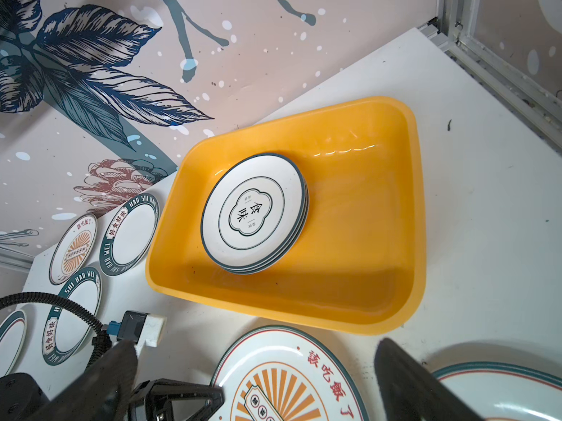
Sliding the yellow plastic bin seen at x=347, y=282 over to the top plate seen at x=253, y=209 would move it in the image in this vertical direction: up.
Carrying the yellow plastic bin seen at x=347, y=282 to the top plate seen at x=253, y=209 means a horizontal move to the left in the frame.
